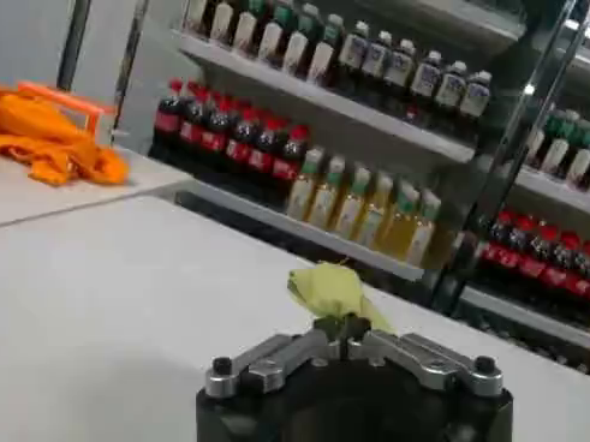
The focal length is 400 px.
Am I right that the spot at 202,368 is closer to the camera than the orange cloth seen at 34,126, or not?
Yep
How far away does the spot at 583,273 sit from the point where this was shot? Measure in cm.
The depth is 107.5 centimeters.
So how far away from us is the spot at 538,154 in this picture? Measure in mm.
Maybe 1072 millimeters.
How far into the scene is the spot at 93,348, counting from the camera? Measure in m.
Depth: 0.287 meters.
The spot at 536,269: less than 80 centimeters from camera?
Nope
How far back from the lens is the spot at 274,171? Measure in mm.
It's roughly 1115 millimeters from the lens.
